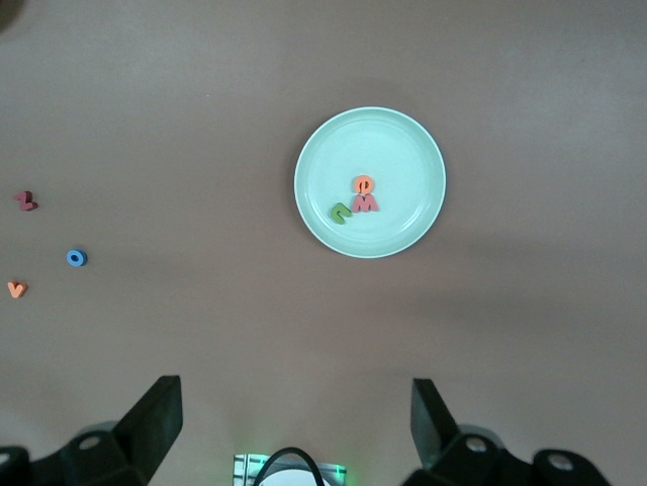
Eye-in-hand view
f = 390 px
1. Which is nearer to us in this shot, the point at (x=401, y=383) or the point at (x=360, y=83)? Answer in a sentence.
The point at (x=360, y=83) is the nearer one.
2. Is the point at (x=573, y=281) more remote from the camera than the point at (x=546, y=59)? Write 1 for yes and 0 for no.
1
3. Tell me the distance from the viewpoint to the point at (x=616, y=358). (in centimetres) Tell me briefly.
Looks like 60.4 centimeters.
